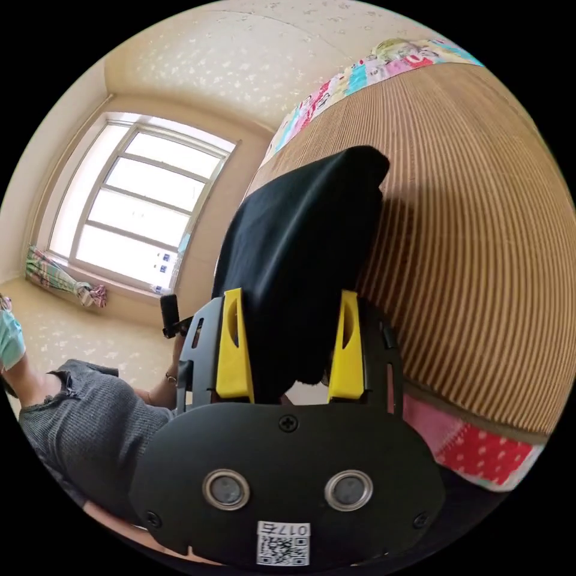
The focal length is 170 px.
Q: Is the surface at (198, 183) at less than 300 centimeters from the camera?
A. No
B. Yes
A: B
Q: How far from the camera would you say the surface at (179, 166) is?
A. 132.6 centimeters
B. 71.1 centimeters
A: A
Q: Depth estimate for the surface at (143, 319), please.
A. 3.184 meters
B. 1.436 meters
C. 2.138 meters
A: B
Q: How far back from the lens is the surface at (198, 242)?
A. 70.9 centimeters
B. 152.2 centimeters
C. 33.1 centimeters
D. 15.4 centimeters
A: B
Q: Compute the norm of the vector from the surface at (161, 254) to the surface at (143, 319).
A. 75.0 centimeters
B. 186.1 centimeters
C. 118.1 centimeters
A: A
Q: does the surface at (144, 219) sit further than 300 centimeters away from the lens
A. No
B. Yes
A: A
